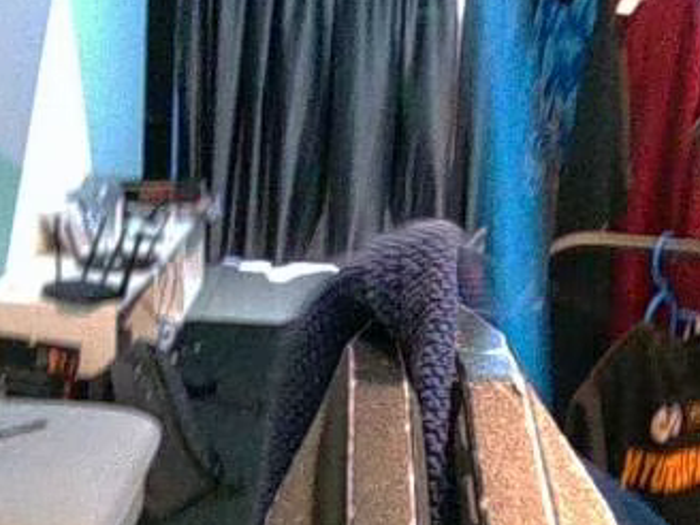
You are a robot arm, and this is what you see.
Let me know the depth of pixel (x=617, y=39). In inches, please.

The range from the camera to pixel (x=617, y=39) is 38.3 inches.

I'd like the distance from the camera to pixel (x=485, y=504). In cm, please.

Pixel (x=485, y=504) appears at a camera distance of 7.3 centimeters.

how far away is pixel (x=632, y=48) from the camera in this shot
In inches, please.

From the lens, pixel (x=632, y=48) is about 38.5 inches away.

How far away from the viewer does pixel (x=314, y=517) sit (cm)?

Measured from the camera, pixel (x=314, y=517) is 7.4 centimeters away.

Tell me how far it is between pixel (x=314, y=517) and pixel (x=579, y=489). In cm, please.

The straight-line distance between pixel (x=314, y=517) and pixel (x=579, y=489) is 2.3 centimeters.

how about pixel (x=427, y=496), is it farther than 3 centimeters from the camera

yes

